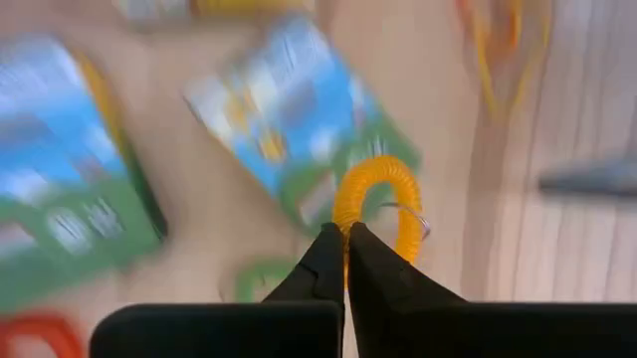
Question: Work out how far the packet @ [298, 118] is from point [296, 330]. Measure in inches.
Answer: 5.4

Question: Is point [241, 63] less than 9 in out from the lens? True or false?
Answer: true

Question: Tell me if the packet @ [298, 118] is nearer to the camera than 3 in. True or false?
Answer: false

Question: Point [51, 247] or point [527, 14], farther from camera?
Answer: point [527, 14]

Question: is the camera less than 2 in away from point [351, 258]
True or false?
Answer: false

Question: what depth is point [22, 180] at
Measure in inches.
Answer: 5.4

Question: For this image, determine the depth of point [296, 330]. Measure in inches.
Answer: 1.4

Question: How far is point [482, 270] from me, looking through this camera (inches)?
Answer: 8.9

